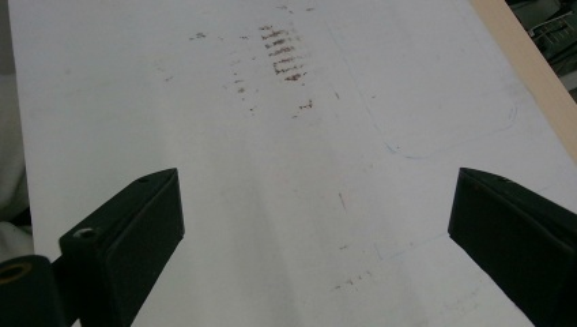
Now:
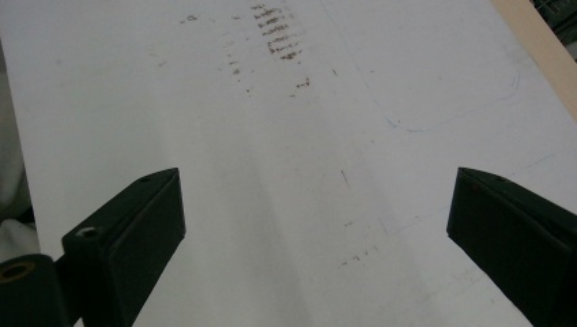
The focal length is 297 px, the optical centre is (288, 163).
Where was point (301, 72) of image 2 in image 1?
[304, 94]
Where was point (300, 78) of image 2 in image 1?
[303, 99]
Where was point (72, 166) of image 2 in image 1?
[73, 176]
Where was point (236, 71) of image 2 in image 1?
[240, 90]
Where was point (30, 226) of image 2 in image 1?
[24, 230]
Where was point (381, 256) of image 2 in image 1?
[374, 282]
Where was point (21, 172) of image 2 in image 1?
[19, 175]
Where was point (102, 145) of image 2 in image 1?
[105, 156]
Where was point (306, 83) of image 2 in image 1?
[309, 105]
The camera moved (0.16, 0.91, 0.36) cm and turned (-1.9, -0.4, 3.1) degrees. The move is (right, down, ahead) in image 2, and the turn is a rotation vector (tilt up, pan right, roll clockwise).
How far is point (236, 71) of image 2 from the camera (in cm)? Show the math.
In image 1: (240, 90)
Lens distortion: small
Corrected for the turn = (240, 90) rotated by (1.9, 0.4, -3.1) degrees = (238, 82)
Parallax in y = 82 - 71 = 11 px
Pixels from centre = 82 - 163 = -81 px
Depth = (focal length · move down - pixels from centre · move ahead) / parallax = (297 · 0.91 - (-81) · 0.36) / 11 = (270.27 - (-29.16)) / 11 = 299.43 / 11 = 27.2 cm
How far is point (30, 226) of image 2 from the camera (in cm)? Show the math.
In image 1: (24, 230)
Lens distortion: small
Corrected for the turn = (24, 230) rotated by (1.9, 0.4, -3.1) degrees = (33, 233)
Parallax in y = 233 - 226 = 7 px, too small to triangulate
Estimated depth ≈ 34.8 cm
